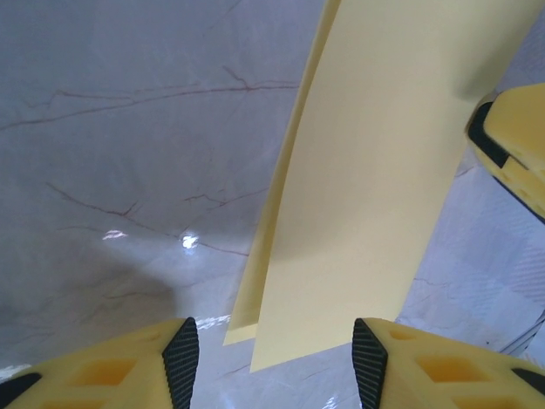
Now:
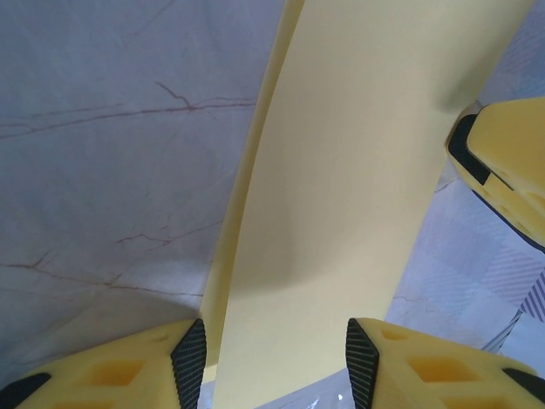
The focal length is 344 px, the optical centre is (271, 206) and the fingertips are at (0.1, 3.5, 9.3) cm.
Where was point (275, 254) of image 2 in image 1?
[310, 224]
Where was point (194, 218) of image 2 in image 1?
[245, 184]
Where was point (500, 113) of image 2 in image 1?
[514, 98]
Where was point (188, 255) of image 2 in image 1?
[239, 216]
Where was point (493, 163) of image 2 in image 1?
[507, 143]
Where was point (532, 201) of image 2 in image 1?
out of view
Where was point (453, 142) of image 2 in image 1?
[472, 128]
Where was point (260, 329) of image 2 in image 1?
[294, 294]
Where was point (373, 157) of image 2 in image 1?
[397, 139]
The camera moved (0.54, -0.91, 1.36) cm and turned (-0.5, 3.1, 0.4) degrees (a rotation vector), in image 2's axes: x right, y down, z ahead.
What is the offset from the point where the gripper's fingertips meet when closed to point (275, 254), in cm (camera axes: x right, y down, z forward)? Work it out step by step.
Match in image 1: (310, 224)
Lens distortion: small
Corrected for the turn = (310, 224) rotated by (0.5, -3.1, -0.4) degrees = (291, 221)
Shift in y = 221 - 254 = -33 px
Pixels from centre = 221 - 206 = 15 px
Depth = (focal length * move down - pixels from centre * move ahead) / shift = (344 * (-0.91) - 15 * 1.36) / (-33) = (-313.04 - 20.4) / (-33) = -333.44 / (-33) = 10.1 cm
Right of the camera = (x - centre x) * depth / focal length = (275 - 271) * 10.1 / 344 = 0.1 cm
Down from the camera = (y - centre y) * depth / focal length = (254 - 206) * 10.1 / 344 = 1.4 cm
Offset = (right, down, depth) - fingertips = (0.1, 1.4, 10.1) - (0.1, 3.5, 9.3) = (0.0, -2.1, 0.8) cm
Between the fingers? no
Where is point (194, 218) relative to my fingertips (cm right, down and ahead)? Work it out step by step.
Match in image 1: (245, 184)
Lens distortion: small
Corrected for the turn = (245, 184) rotated by (0.5, -3.1, -0.4) degrees = (226, 181)
Shift in y = 181 - 218 = -37 px
Pixels from centre = 181 - 206 = -25 px
Depth = (focal length * move down - pixels from centre * move ahead) / shift = (344 * (-0.91) - (-25) * 1.36) / (-37) = (-313.04 - (-34)) / (-37) = -279.04 / (-37) = 7.5 cm
Right of the camera = (x - centre x) * depth / focal length = (194 - 271) * 7.5 / 344 = -1.7 cm
Down from the camera = (y - centre y) * depth / focal length = (218 - 206) * 7.5 / 344 = 0.3 cm
Offset = (right, down, depth) - fingertips = (-1.7, 0.3, 7.5) - (0.1, 3.5, 9.3) = (-1.8, -3.2, -1.8) cm
Between the fingers? no
